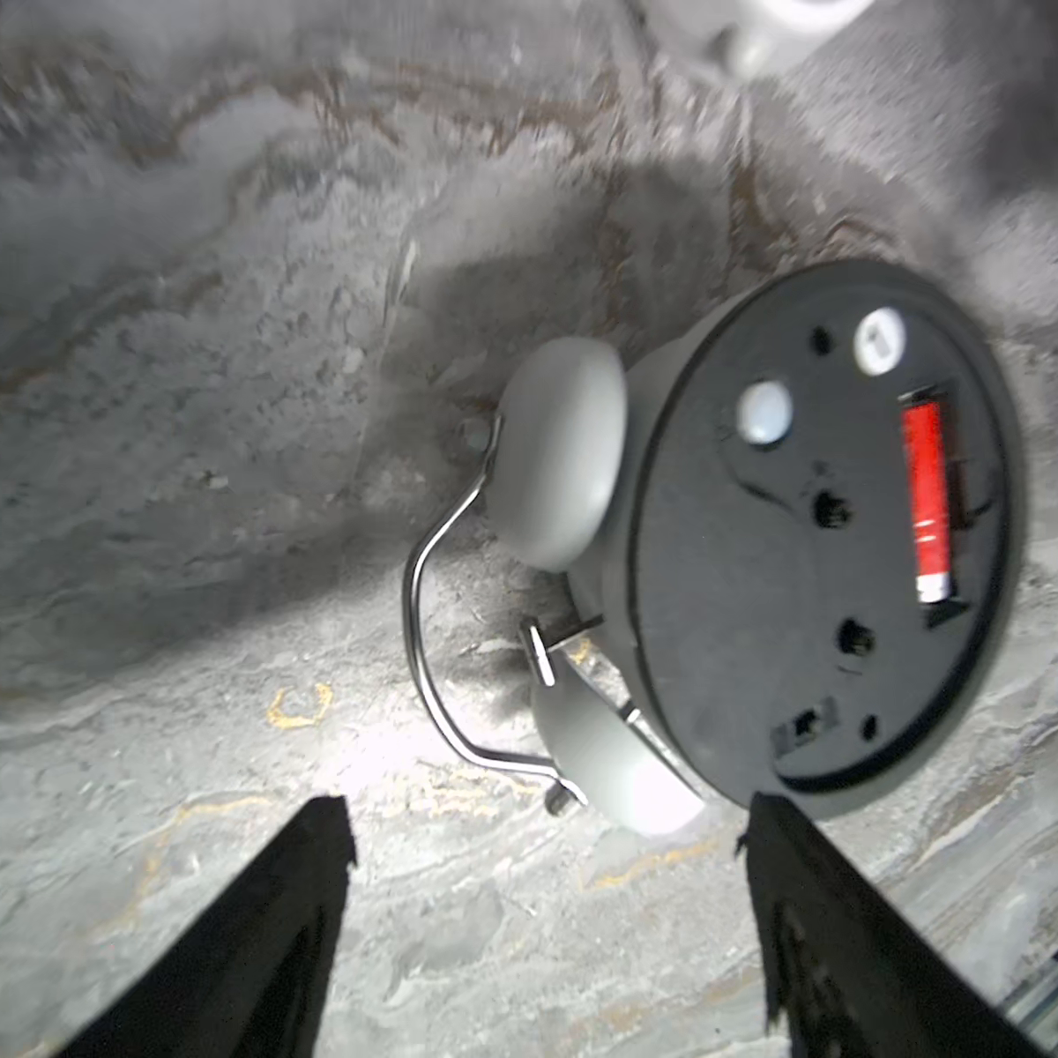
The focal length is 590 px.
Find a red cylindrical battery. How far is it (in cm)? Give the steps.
Position in the image: (929, 500)
Edge pixels: (921, 399), (938, 603)
Size in the image = √((938 − 921)² + (603 − 399)²) = 205 px
Actual size ≈ 4.7 cm
Depth = focal length × actual size / size in the image = 590 × 4.7 / 205 = 13.5 cm
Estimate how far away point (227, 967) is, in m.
0.064
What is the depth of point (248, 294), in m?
0.131
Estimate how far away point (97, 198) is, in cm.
12.0
